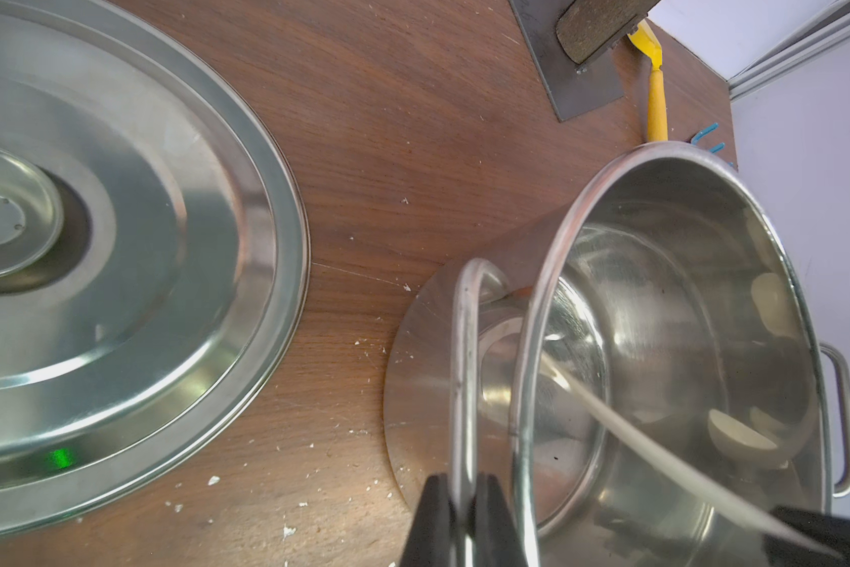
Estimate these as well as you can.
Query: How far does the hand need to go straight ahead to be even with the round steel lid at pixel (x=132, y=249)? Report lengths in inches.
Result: Approximately 4.5 inches.
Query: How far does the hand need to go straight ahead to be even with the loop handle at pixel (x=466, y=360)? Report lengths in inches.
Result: Approximately 0.5 inches.
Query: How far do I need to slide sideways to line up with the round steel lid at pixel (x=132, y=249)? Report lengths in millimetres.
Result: Left 184 millimetres.
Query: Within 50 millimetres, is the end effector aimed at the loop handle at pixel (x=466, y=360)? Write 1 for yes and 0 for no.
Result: 1
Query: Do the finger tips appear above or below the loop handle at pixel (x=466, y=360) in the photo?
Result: Below.
